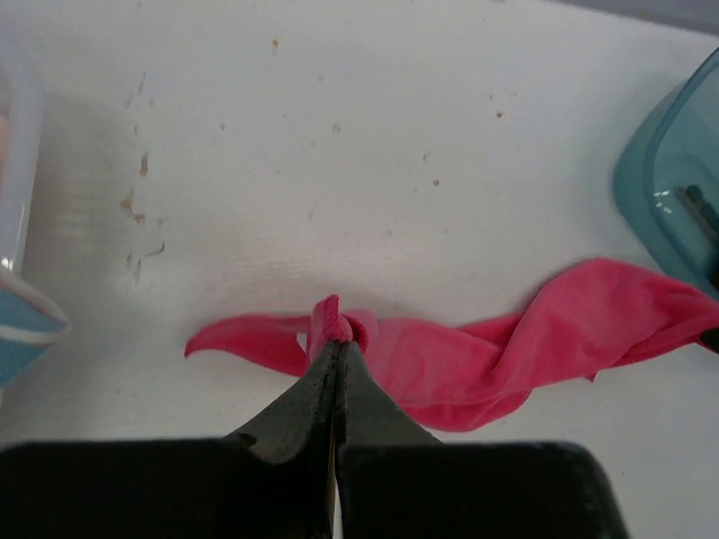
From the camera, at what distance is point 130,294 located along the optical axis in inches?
13.04

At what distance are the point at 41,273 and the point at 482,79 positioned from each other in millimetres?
426

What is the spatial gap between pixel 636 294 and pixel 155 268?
45.4 centimetres

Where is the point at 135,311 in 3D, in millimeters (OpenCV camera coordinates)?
(-177, 29, 332)

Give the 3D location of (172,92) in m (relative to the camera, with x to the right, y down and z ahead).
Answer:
(-0.154, -0.143, 0.345)

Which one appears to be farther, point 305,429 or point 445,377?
point 445,377

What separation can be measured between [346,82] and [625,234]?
0.360 metres

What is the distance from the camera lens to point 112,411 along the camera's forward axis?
0.325m

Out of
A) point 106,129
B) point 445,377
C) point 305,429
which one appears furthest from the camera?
point 445,377

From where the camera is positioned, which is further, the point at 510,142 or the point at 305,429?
the point at 510,142

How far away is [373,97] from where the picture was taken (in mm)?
403

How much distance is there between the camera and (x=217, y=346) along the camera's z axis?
33.8 centimetres

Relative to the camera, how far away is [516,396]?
42.1 cm

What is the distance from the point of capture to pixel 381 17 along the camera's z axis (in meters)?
0.408

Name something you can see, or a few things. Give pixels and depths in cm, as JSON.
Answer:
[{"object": "cloth", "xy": [483, 354], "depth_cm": 40.6}]

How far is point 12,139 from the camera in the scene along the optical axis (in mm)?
223

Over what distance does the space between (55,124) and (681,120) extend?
634 mm

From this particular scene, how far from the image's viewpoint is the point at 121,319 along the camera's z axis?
0.329 meters
